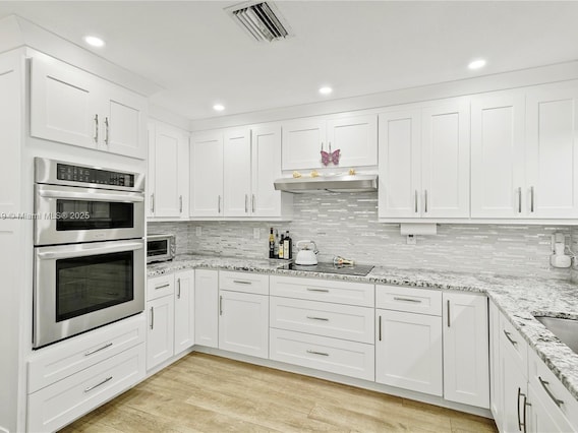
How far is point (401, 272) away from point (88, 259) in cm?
239

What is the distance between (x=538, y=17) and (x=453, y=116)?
90 cm

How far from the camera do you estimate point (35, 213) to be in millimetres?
1855

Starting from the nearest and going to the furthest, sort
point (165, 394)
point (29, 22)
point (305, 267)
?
point (29, 22), point (165, 394), point (305, 267)

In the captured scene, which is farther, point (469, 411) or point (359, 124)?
point (359, 124)

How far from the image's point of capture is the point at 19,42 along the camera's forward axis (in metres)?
1.82

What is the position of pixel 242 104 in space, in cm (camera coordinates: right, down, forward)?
(-45, -109, 316)

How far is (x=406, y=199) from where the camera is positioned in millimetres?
2794

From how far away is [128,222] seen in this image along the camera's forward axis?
8.01ft

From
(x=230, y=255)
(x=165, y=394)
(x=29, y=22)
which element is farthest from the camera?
(x=230, y=255)

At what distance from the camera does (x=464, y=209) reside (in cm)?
261

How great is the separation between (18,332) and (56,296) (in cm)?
25

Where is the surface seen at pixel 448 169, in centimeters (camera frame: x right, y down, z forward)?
(129, -38, 266)

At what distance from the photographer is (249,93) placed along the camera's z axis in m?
2.87

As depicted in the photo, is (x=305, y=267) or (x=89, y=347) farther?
(x=305, y=267)

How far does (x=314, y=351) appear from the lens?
9.20 feet

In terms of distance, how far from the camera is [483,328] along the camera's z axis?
2.27 meters

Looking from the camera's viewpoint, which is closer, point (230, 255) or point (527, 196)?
point (527, 196)

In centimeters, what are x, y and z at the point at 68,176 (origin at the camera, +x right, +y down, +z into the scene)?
(-138, -25, 203)

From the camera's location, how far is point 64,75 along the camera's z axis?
2018 millimetres

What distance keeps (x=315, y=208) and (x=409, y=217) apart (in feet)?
3.27

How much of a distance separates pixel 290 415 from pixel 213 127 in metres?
2.83

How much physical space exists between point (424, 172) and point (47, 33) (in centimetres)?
277
